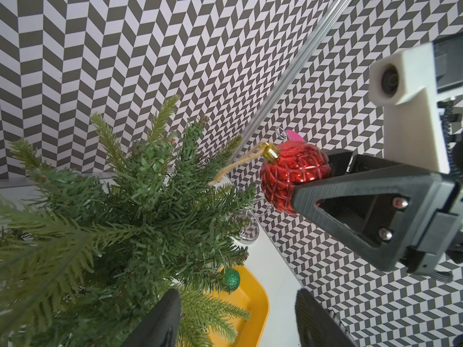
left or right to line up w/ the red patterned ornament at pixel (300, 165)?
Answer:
right
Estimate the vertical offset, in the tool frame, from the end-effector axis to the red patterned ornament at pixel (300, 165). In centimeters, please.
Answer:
3.6 up
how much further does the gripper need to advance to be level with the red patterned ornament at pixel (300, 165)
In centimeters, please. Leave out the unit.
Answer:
6.6
